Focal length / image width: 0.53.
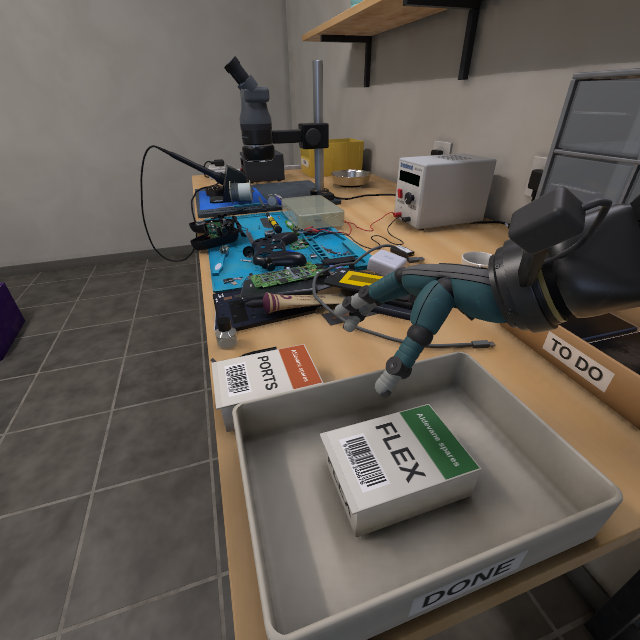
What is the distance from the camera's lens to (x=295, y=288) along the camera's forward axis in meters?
0.555

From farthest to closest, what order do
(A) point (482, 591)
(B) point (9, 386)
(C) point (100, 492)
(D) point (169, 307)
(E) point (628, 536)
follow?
(D) point (169, 307) > (B) point (9, 386) > (C) point (100, 492) > (E) point (628, 536) > (A) point (482, 591)

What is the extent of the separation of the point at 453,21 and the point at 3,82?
246.0 cm

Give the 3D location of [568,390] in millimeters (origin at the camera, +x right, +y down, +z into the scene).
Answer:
(271, 77, 382)

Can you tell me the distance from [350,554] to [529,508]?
14.3cm

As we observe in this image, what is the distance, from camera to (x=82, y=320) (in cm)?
194.9

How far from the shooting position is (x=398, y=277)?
0.296 metres

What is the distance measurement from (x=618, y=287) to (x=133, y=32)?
2794mm

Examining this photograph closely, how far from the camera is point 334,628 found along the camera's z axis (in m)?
0.179

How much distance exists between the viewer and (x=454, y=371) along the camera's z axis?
14.69 inches

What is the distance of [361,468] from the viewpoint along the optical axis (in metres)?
0.262

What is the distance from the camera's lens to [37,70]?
2.005 m

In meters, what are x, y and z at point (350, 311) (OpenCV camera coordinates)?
(0.029, -0.008, 0.336)

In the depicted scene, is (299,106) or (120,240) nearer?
(299,106)

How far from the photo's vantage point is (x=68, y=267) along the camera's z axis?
2558 mm

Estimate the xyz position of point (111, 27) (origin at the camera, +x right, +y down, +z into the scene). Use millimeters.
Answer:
(-1197, -1679, 2010)

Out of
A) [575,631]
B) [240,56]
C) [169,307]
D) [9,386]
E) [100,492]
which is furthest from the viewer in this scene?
[240,56]

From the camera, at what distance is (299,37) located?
2.069 metres

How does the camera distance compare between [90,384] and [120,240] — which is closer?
[90,384]

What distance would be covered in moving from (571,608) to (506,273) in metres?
1.048

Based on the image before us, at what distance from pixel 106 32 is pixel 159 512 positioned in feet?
8.342

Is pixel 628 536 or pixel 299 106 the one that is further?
pixel 299 106

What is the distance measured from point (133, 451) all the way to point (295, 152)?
2.233 meters
